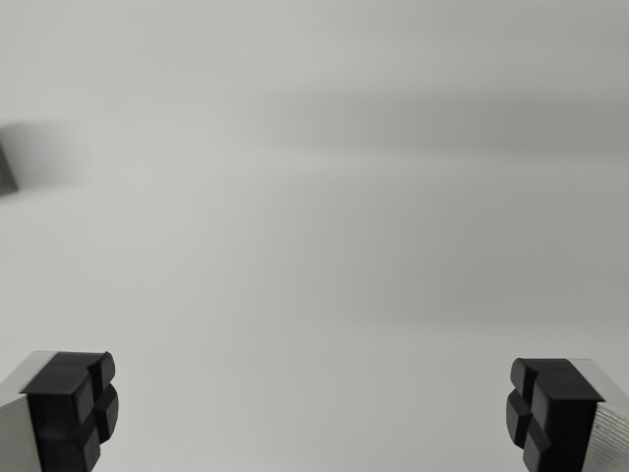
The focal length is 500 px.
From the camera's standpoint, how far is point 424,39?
411 mm

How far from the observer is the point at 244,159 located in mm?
430

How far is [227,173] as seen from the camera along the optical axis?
0.432m

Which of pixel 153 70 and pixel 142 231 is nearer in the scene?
pixel 153 70

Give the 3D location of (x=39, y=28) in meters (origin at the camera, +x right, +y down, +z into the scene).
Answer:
(-0.228, -0.170, 0.405)

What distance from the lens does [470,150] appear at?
431 mm

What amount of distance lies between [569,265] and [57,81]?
47.0 centimetres

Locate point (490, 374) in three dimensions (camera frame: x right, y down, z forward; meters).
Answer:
(0.160, 0.129, 0.474)

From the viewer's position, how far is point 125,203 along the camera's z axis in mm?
436

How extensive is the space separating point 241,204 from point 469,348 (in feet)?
0.821

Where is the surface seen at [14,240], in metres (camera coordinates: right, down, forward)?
(-0.270, 0.002, 0.441)

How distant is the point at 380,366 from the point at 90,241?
0.287 m

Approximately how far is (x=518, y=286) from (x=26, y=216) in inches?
17.40

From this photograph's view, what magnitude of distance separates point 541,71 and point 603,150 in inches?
3.50

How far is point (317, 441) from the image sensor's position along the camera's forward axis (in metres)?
0.486

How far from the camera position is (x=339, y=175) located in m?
0.434

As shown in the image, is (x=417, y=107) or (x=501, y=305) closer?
(x=417, y=107)

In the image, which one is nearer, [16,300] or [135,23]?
[135,23]

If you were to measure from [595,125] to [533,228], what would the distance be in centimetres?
10.0

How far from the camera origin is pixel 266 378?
0.472 metres

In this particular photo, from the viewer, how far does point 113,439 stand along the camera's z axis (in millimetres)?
482
